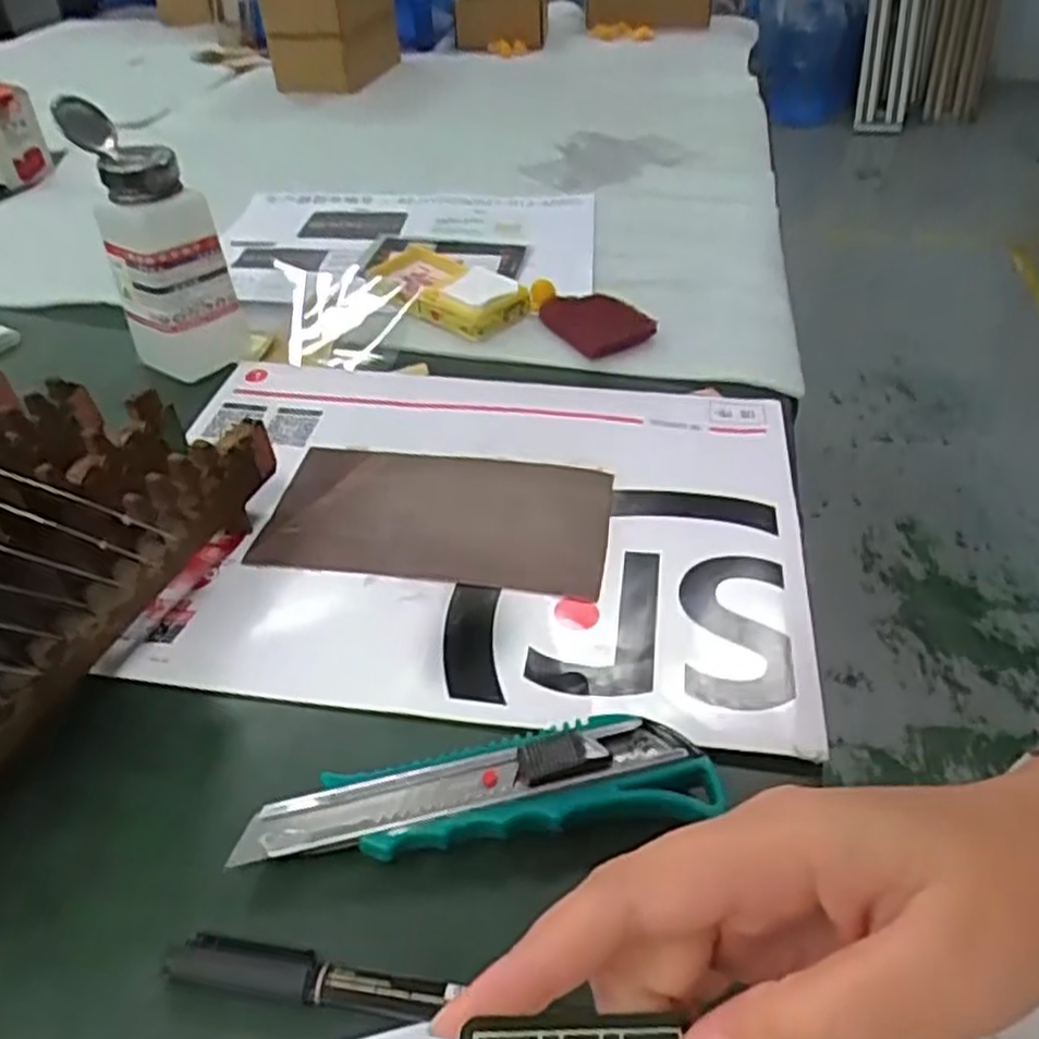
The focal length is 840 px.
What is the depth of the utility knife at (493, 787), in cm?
29.1
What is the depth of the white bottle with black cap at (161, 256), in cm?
48.3
